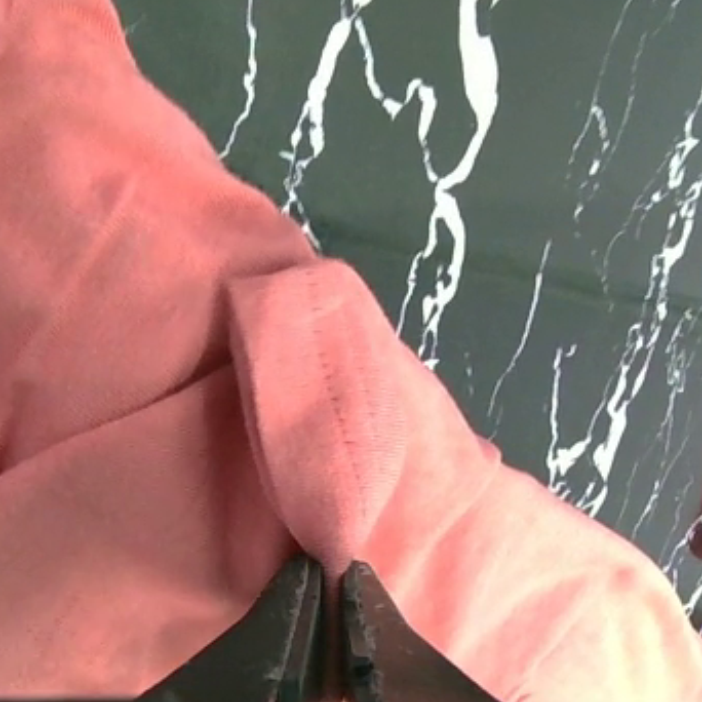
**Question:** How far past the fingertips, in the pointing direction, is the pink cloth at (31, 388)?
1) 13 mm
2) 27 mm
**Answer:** 1

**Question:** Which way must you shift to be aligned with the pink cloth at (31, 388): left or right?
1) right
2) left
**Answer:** 2

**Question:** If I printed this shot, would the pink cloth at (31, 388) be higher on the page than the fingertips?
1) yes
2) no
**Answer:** 1

